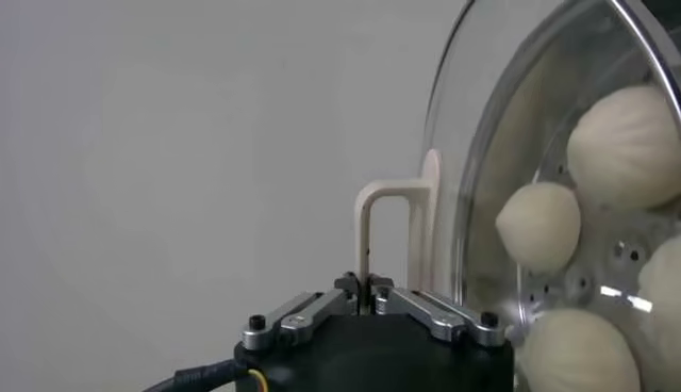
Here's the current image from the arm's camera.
(1) How far off is the surface at (334, 189) from the surface at (132, 114)? Give it in centimetres. Roughly is fine. Reply in plain English.
Solution: Close to 33 cm.
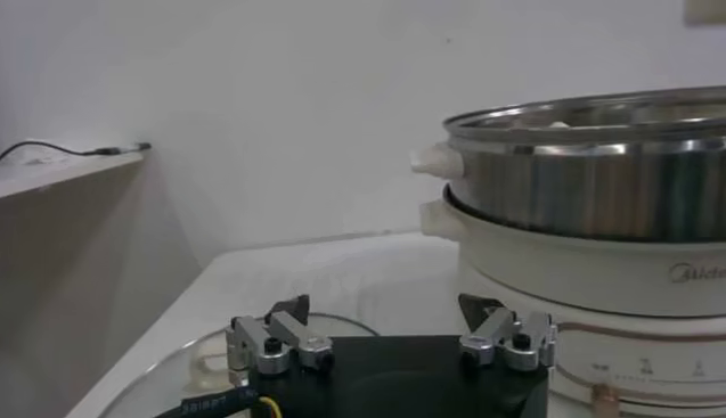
(2) How far off is the surface at (349, 297) from the surface at (569, 284)? Give it in centimetres. Roughly is fine. Reply in plain English.
Solution: Close to 29 cm.
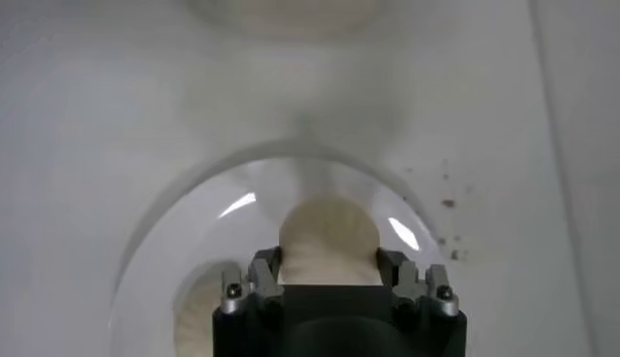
(3) How far off is the surface at (185, 239) from the surface at (337, 168)? Give it in centimetres. Roughly is fine. Reply in plain English.
Solution: Close to 15 cm.
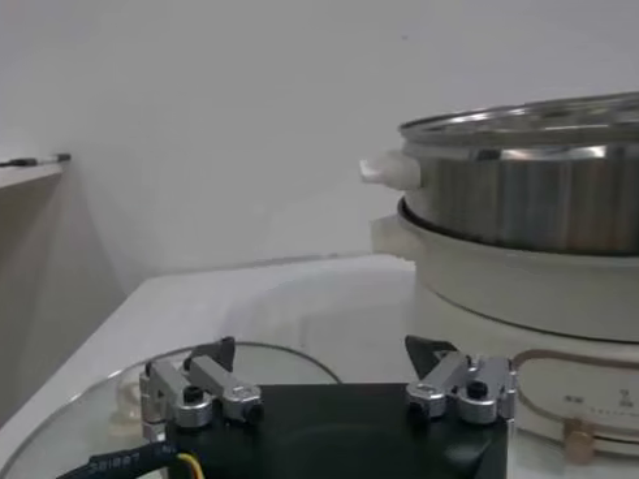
(4) How far off is the surface at (329, 382) from the surface at (542, 432)? Give it in centimetres. Roughly is fine. Reply in plain English.
Solution: Close to 17 cm.
